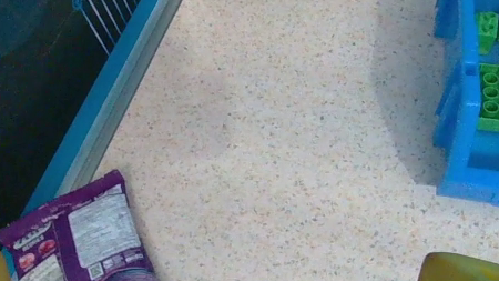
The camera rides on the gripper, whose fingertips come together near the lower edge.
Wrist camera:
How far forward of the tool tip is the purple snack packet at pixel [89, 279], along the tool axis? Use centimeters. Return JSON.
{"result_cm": 20.4}
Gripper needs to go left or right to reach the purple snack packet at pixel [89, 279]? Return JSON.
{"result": "left"}
